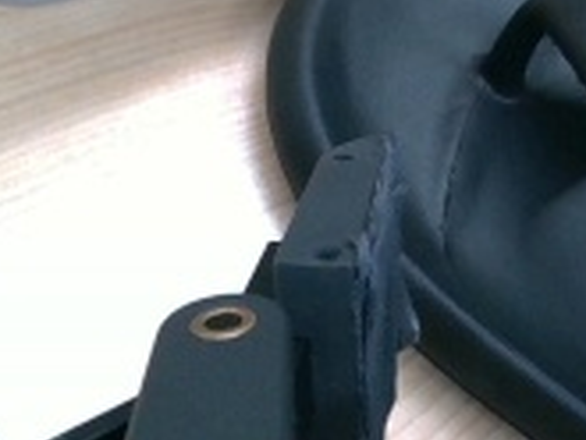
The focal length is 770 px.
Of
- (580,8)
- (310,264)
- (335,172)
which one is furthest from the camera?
(580,8)

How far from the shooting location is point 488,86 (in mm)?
194

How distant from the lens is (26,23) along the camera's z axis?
0.649ft

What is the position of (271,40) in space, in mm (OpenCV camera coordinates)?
(-4, -44, 192)

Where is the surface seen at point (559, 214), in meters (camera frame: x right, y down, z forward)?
(0.066, -0.001, 0.185)

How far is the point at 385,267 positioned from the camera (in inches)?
3.51

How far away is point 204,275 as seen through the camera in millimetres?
181

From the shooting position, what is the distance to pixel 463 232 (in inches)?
6.99

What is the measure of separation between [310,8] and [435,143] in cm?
4.5

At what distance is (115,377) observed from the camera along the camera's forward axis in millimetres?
170

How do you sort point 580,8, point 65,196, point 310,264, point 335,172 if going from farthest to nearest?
1. point 65,196
2. point 580,8
3. point 335,172
4. point 310,264

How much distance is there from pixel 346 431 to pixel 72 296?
10.7 cm

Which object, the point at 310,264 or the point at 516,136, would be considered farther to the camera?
the point at 516,136

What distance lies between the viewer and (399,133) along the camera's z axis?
18.4cm

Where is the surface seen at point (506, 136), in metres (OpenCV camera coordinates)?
(0.054, -0.021, 0.190)

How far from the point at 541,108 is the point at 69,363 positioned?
0.414ft

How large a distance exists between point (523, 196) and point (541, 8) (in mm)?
46

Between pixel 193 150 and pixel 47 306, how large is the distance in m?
0.047

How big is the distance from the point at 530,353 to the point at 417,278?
3.0 centimetres

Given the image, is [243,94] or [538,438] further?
[243,94]

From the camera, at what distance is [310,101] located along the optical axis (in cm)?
18.2

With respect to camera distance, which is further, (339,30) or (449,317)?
(339,30)

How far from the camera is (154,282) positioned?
0.586 ft
